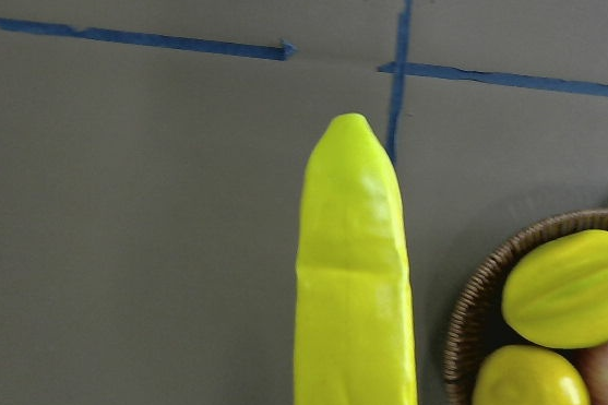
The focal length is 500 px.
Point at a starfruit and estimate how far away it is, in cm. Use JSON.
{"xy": [585, 286], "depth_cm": 32.7}
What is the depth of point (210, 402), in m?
0.399
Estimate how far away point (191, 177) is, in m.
0.409
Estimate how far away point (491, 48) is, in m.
0.411
